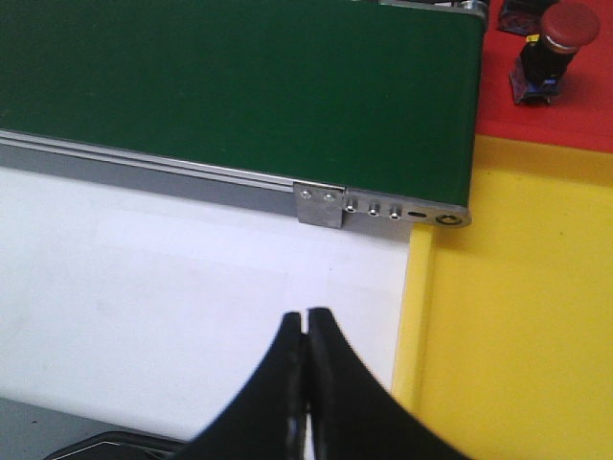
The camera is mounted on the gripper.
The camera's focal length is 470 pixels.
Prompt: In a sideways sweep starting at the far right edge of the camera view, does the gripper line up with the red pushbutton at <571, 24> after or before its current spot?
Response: before

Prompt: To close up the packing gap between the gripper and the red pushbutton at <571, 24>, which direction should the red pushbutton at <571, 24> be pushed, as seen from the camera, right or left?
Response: left

